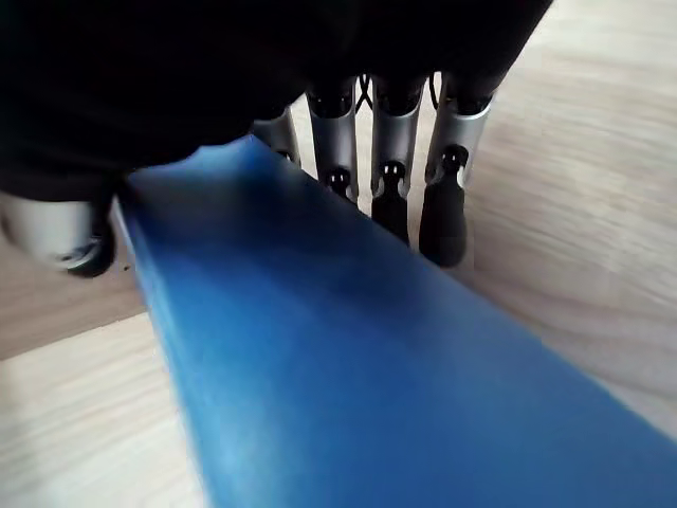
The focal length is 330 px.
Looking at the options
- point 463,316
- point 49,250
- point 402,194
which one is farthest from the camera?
point 402,194

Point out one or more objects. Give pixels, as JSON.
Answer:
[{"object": "blue folder", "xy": [350, 360]}]

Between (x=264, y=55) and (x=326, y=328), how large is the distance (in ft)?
0.170

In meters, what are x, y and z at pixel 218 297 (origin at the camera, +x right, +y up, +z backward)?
(-0.023, -0.006, -0.072)

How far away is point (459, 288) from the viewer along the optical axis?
7.9cm

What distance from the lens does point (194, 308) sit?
70 mm

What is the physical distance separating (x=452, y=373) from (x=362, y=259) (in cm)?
3.4

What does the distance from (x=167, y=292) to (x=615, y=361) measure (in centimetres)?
18.8

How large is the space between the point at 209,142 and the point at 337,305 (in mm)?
45

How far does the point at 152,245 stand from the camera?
8.4 centimetres

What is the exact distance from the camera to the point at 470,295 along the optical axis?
0.077 metres

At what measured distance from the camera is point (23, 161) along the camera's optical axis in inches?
2.80

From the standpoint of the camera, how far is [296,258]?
8.2 cm

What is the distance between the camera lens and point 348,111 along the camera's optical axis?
0.143 meters

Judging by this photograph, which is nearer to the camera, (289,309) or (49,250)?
(289,309)

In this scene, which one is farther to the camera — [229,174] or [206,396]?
[229,174]

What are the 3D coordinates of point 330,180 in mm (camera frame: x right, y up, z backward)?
(4, 44, -163)

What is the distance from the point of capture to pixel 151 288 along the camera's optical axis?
0.075 metres
